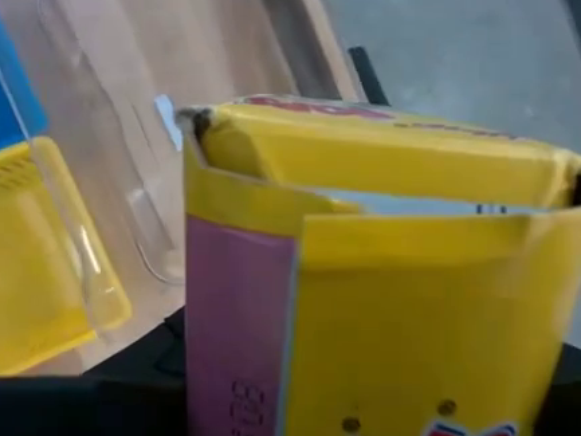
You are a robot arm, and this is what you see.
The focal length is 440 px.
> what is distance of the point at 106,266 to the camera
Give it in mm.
The point at 106,266 sits about 242 millimeters away.
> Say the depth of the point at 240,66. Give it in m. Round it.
I'd say 0.31 meters.
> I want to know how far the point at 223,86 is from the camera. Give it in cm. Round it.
Maybe 30 centimeters.
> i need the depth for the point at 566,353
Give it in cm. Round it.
Looks like 6 centimeters.
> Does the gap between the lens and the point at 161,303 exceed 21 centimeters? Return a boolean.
true
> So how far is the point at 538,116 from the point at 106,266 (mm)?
1378 millimeters or so.
